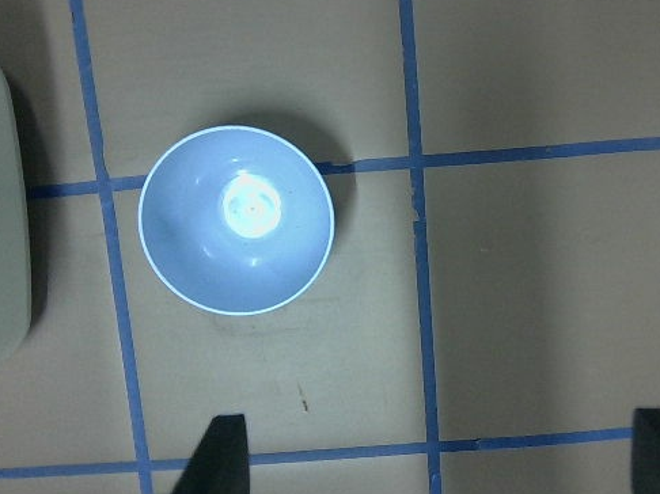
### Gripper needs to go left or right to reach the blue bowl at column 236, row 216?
Left

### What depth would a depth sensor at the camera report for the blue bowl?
About 499 millimeters

